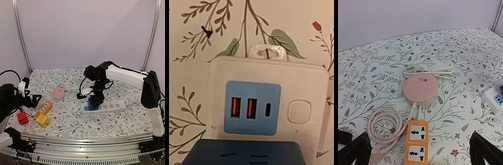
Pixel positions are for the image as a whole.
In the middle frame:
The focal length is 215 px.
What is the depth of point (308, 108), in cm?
13.2
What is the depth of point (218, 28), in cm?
15.1
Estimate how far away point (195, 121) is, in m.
0.167
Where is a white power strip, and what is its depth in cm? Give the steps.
Position in the image: (308, 83)
Endpoints: (207, 81), (323, 117)
Apparent size = sqrt((323 - 207)**2 + (117 - 81)**2) = 121 px
Real size ~ 7.8 cm
Distance from the camera = focal length * real size / apparent size = 215 * 7.8 / 121 = 13.9 cm
